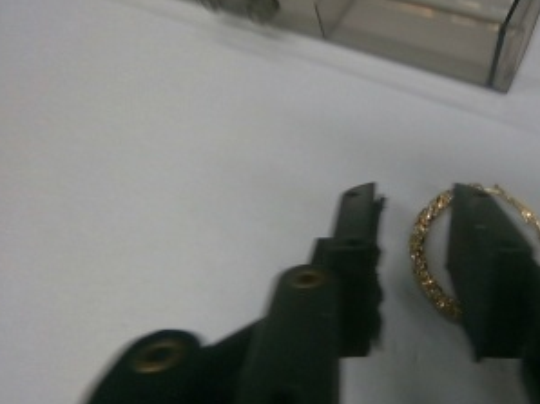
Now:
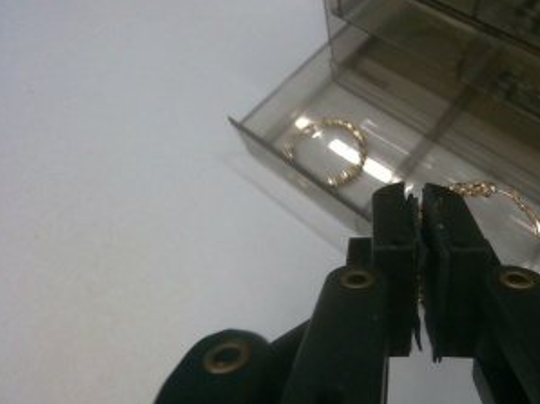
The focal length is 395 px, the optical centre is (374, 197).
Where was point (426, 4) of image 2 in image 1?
out of view
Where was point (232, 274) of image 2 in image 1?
[76, 61]
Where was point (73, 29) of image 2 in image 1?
out of view
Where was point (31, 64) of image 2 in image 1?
out of view
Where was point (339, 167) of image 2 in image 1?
out of view
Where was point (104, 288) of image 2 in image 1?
out of view
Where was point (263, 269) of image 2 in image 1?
[107, 51]
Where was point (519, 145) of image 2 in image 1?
out of view
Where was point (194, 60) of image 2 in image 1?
out of view
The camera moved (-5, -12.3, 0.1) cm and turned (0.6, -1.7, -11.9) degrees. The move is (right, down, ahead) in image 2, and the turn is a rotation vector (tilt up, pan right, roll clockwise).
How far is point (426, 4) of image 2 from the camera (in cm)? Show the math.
Same point in image 1: out of view, so can't triangulate
Depth by eye ≈ 16.6 cm
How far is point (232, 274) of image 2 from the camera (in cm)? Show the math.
Same point in image 1: (76, 61)
Lens distortion: small
Corrected for the turn = (76, 61) rotated by (-0.6, 1.7, 11.9) degrees = (128, 12)
Disparity in y = 12 − 274 = -262 px
Pixels from centre = 12 − 197 = -185 px
Depth = (focal length × move down − pixels from centre × move ahead) / disparity = (395 × (-12.3) − (-185) × 0.1) / (-262) = (-4858.5 − (-18.5)) / (-262) = -4840 / (-262) = 18.5 cm
